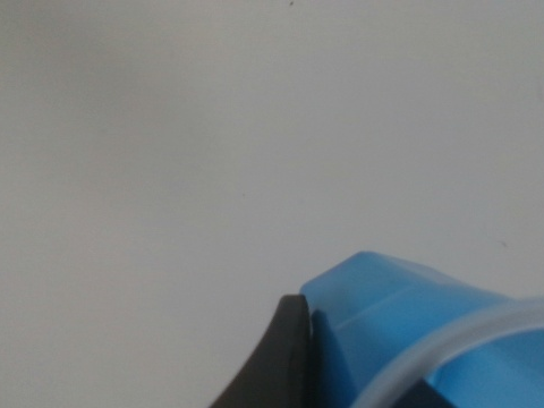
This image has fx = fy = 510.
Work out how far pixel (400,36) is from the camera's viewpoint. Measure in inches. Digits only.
8.2
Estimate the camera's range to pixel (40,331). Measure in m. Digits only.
0.203
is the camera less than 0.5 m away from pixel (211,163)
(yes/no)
Yes.
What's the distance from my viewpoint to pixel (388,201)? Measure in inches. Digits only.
8.3
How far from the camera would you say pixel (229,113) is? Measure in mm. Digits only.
204
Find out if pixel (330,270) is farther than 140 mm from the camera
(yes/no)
Yes.
